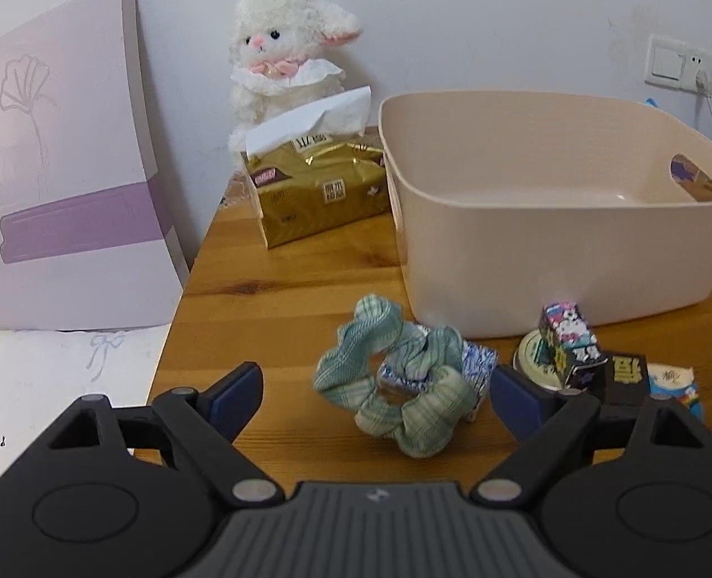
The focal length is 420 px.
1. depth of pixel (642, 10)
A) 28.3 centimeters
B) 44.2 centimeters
B)
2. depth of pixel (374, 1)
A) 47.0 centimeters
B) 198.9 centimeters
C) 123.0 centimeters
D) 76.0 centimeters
A)
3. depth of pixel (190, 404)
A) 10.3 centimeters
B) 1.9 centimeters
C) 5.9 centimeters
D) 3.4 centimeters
A)
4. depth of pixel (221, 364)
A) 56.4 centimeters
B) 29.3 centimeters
B)
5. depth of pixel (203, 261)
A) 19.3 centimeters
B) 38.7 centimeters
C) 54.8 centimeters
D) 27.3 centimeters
B)
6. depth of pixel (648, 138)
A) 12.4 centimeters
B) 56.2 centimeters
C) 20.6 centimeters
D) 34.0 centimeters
D)
